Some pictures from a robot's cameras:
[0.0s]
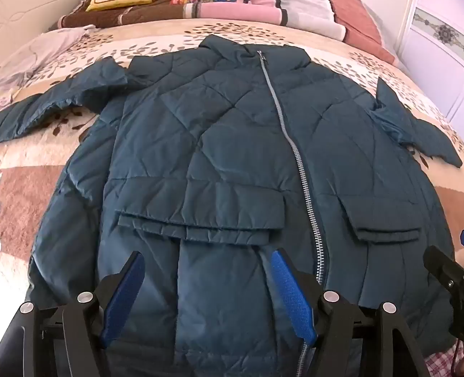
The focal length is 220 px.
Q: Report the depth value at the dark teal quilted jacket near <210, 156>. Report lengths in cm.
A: 21.7
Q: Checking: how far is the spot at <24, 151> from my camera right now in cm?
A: 22.9
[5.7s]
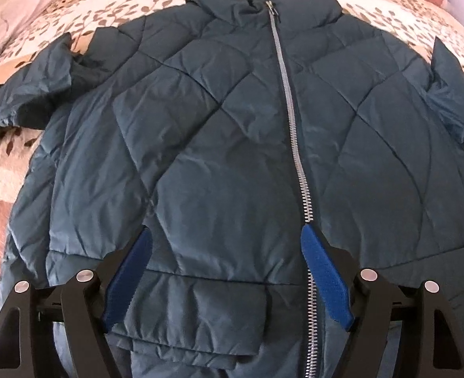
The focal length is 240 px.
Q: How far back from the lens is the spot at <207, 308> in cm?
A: 13.1
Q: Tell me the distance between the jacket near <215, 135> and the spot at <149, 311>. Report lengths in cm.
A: 14.3
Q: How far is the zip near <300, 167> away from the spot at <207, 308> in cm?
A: 12.5
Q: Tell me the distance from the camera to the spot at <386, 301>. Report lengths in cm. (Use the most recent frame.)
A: 5.8
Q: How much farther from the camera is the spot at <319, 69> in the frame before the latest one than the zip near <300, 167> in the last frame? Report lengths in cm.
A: 22.1
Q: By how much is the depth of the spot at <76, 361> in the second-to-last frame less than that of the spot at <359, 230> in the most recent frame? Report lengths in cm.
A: 12.1
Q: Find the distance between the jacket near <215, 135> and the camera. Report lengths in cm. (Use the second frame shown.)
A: 19.7
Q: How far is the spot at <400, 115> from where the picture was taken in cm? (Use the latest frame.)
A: 20.4
